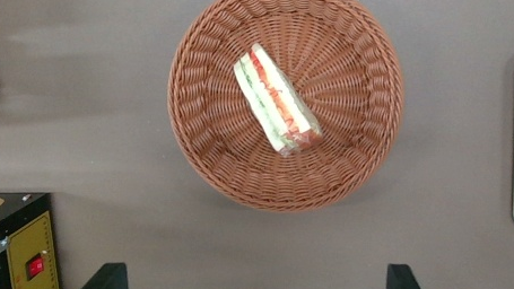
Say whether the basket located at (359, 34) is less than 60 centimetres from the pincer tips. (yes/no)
Yes
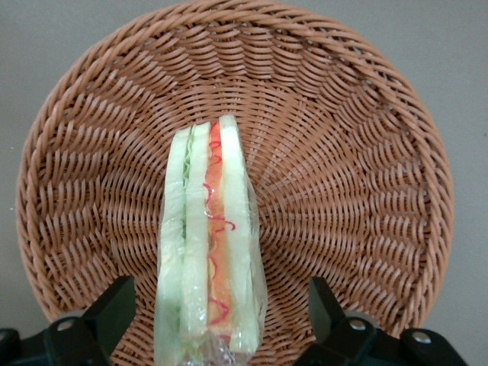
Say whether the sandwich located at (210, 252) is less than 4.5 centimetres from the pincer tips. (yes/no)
Yes
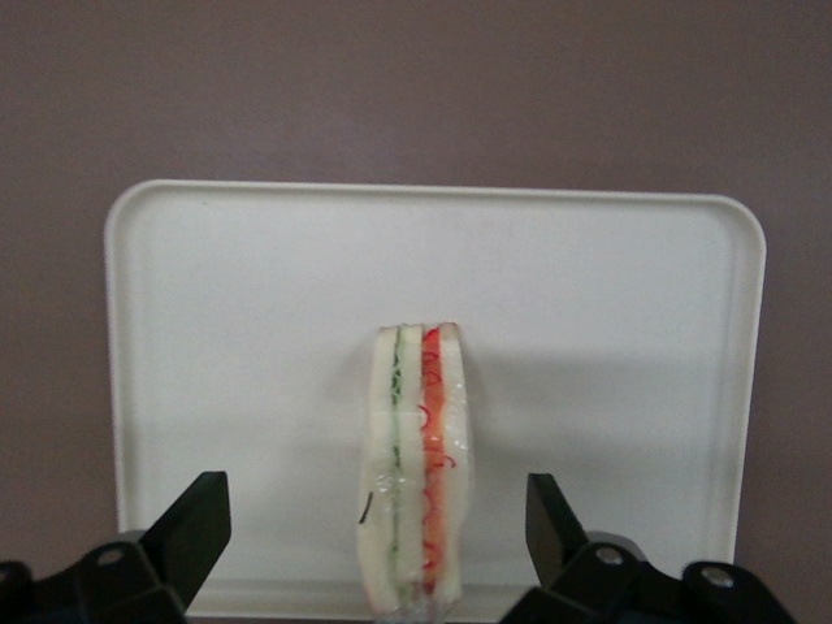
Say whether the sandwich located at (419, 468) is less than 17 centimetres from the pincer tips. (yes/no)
Yes
